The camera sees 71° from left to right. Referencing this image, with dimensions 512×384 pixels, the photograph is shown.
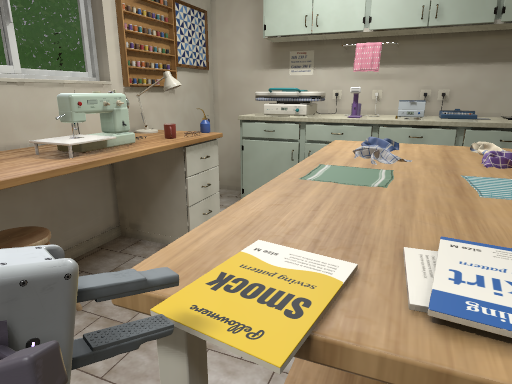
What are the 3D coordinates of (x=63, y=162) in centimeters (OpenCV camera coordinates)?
(-85.3, -13.1, 158.2)

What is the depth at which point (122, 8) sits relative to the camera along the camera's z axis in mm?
2506

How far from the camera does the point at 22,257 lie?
0.228m

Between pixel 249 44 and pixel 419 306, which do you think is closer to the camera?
pixel 419 306

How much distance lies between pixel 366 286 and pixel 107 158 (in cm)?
155.9

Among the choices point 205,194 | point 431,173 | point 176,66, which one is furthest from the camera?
point 176,66

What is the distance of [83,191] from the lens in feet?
7.963

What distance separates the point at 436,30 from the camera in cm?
282.5

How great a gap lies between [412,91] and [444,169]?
93.82 inches

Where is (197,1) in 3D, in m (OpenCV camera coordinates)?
(-0.562, -1.830, 3.431)

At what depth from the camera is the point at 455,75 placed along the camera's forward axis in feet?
9.790

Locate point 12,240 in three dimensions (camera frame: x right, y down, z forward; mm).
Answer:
(-1080, 215, 1584)

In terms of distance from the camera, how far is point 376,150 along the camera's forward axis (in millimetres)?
1215

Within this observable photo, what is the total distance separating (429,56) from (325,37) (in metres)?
0.894

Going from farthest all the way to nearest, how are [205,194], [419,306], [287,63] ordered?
[287,63] > [205,194] > [419,306]

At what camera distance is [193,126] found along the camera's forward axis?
11.784 feet

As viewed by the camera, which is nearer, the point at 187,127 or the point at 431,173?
the point at 431,173

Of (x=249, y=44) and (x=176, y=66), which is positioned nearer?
(x=176, y=66)

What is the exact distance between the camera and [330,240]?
54.9 cm

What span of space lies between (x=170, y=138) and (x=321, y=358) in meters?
2.189

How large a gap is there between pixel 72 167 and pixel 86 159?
0.131 metres

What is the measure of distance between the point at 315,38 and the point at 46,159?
252.1 centimetres

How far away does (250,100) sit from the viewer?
12.265 feet
